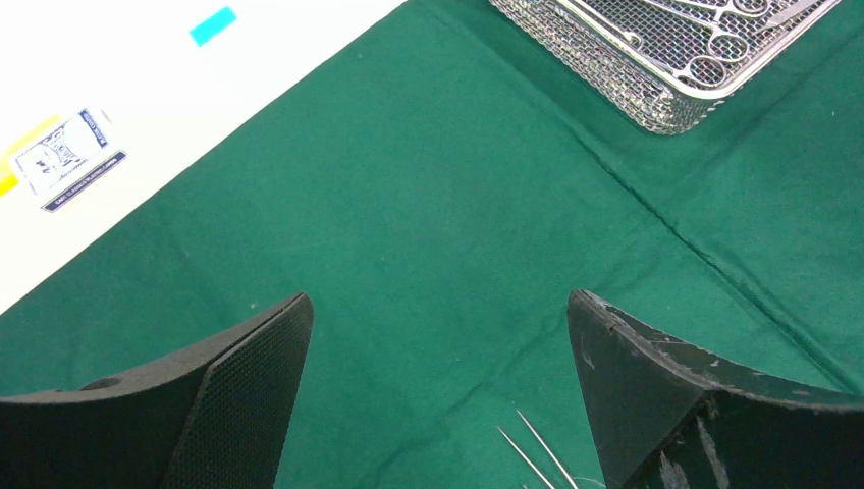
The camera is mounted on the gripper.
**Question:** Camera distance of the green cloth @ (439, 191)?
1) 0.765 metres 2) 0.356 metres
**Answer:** 2)

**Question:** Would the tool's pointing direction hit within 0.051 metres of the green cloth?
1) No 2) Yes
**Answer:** 1)

